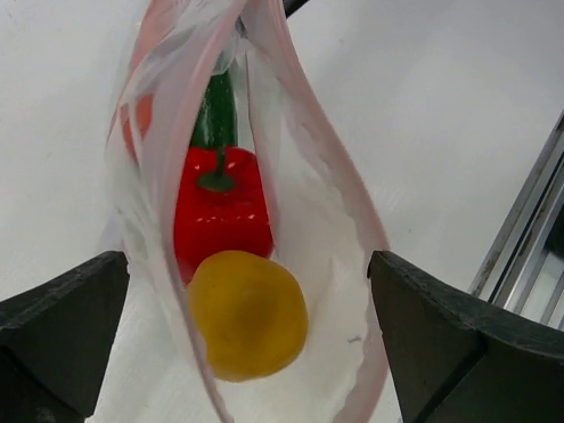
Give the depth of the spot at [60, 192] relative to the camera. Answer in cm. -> 37.3
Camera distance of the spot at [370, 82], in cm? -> 45.3
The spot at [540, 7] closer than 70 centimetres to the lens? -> Yes.
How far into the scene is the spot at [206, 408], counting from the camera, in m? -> 0.363
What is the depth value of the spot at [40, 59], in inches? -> 15.4
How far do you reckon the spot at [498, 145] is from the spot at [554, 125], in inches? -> 3.0
